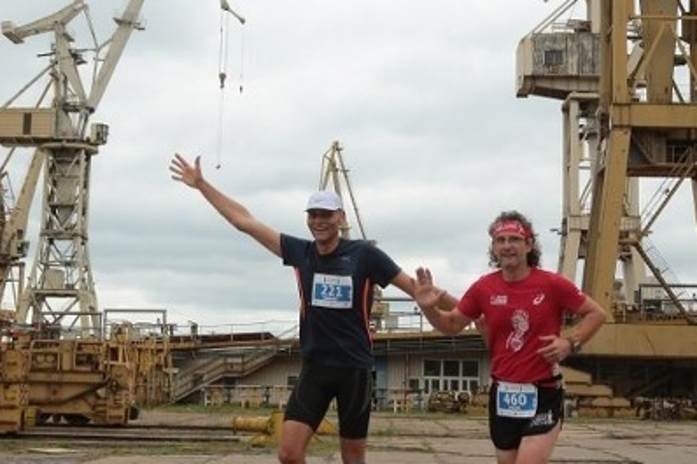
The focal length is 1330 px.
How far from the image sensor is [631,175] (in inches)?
1519

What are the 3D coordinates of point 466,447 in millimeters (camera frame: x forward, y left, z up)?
(19820, -1745, -3177)

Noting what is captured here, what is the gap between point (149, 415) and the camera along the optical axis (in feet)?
106

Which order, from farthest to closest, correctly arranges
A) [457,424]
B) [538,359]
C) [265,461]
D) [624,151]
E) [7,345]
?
[624,151] > [457,424] > [7,345] > [265,461] > [538,359]

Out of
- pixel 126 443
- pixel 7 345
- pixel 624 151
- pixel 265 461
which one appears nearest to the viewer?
pixel 265 461

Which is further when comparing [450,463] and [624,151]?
[624,151]

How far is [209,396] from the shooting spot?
52.3 meters

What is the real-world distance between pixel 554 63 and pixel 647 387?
76.9 ft

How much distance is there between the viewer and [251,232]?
21.7 feet

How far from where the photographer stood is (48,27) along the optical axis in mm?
72436

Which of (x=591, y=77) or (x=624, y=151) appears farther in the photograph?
(x=591, y=77)

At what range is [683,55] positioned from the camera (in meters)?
39.3

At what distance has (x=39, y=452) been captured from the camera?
15964 mm

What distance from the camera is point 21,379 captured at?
68.2 feet

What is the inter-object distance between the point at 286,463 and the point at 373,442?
1419 centimetres

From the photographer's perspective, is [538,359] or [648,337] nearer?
[538,359]

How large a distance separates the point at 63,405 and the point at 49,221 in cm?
4550

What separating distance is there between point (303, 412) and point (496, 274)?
1115 mm

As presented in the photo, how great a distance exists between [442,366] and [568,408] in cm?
1693

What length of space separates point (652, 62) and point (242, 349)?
23.4 meters

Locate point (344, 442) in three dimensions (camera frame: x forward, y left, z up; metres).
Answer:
(6.31, 0.02, -0.99)

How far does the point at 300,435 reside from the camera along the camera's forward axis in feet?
20.4

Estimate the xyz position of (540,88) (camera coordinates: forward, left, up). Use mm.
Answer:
(62409, -9012, 6754)
